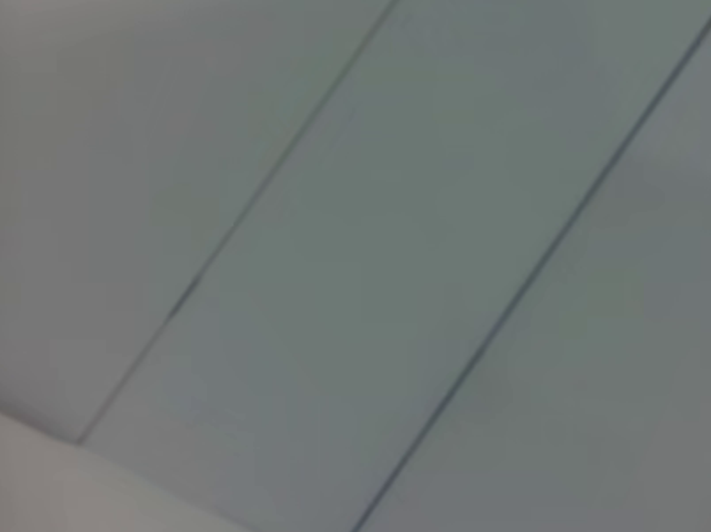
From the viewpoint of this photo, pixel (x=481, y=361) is 1298mm away.
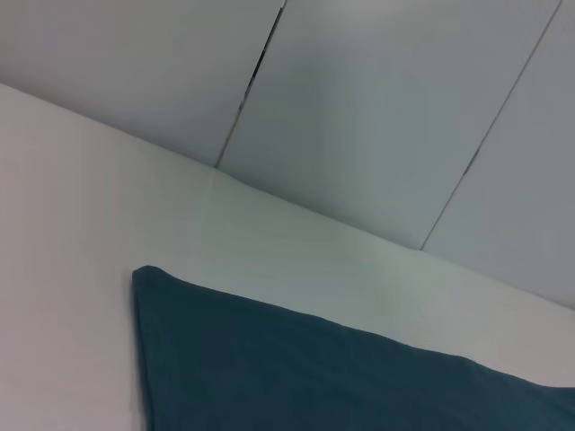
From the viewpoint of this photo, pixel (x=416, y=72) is 873mm away.
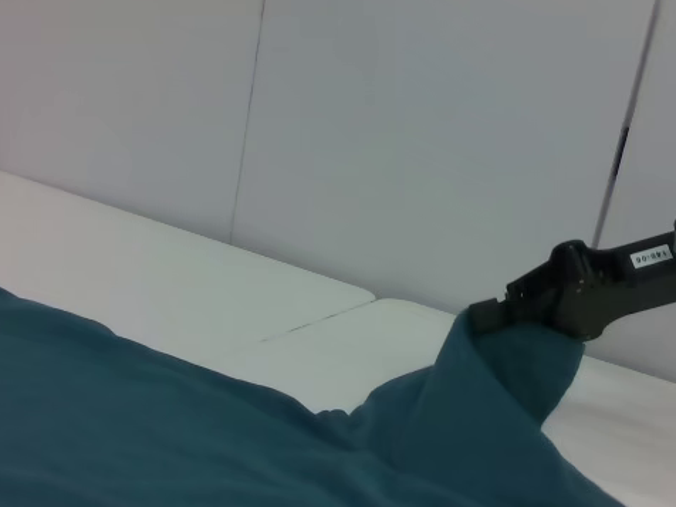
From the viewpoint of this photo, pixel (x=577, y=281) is 516mm away.
